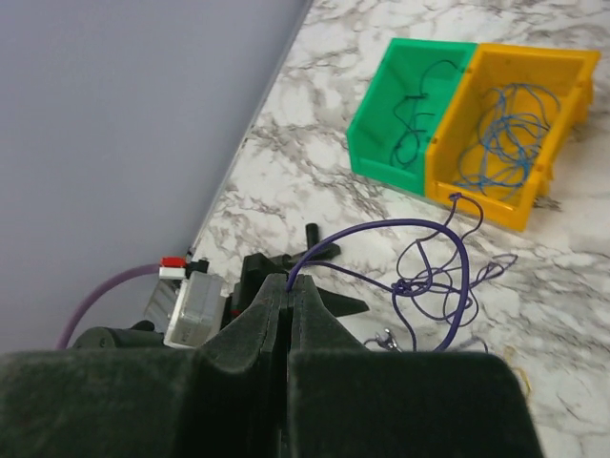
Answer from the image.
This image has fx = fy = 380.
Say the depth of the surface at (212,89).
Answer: I'd say 72.3 cm.
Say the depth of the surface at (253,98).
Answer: I'd say 79.3 cm.
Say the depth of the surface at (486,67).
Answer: I'd say 43.0 cm.
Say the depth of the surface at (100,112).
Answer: I'd say 60.6 cm.
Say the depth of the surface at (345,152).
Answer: I'd say 59.8 cm.
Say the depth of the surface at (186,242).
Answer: I'd say 81.3 cm.
